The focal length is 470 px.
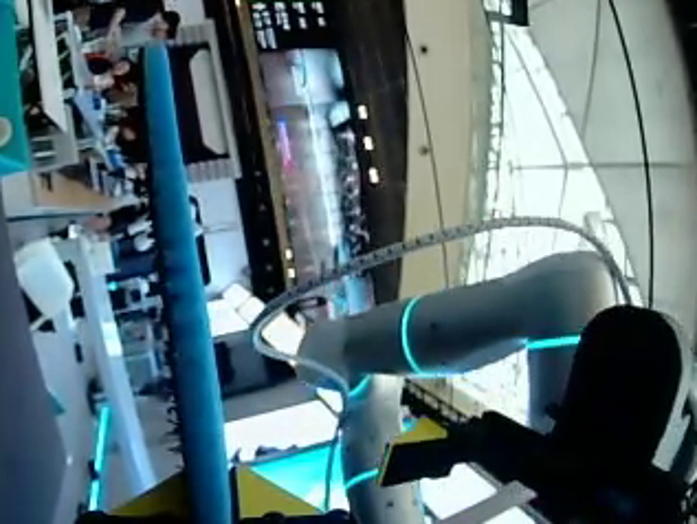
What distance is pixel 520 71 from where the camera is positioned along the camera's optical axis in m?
5.610

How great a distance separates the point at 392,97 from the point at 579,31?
2.937 meters

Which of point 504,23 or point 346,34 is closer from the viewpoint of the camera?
point 504,23

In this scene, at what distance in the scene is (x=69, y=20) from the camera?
243.8 centimetres

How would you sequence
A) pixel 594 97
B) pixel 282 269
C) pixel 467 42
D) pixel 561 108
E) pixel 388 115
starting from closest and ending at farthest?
1. pixel 594 97
2. pixel 561 108
3. pixel 467 42
4. pixel 388 115
5. pixel 282 269

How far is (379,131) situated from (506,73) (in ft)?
7.199

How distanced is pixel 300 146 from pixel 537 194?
11.936ft

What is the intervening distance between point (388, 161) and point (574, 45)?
333.7 centimetres

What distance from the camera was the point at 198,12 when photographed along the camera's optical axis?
22.231ft

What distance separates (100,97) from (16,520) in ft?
13.474

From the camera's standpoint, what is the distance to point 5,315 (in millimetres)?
691

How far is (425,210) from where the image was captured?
21.704ft

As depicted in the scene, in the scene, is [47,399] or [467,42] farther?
[467,42]

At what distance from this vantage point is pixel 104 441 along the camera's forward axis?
4206mm

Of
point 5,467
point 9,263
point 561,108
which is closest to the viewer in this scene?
point 5,467

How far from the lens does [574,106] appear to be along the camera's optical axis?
5.167 metres

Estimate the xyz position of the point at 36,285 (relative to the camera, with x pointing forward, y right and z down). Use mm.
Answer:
(1113, -884, 59)

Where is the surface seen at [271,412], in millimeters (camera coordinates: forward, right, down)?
(5378, -884, 1823)

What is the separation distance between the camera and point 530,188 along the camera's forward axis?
596.8 cm

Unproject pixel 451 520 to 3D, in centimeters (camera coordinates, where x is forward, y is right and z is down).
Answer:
(198.2, 57.4, 121.2)

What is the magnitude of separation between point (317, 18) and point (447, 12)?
2.457 meters

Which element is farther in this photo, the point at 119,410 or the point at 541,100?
the point at 541,100

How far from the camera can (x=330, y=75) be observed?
7.136 meters
